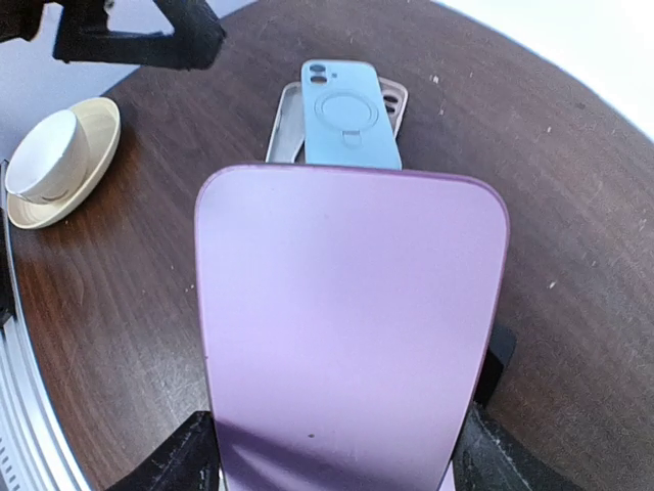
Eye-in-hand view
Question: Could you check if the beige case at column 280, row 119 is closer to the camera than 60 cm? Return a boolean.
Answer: true

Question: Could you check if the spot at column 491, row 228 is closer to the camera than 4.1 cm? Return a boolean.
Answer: false

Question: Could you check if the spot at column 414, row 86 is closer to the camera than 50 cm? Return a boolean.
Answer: true

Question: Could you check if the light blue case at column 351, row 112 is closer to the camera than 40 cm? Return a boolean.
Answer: true

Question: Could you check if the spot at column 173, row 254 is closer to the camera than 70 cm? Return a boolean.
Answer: true

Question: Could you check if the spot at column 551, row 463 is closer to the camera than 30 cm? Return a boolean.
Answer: true

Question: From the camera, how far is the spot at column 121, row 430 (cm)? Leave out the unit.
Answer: 22.0

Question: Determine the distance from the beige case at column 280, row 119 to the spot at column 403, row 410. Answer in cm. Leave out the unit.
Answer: 31.1

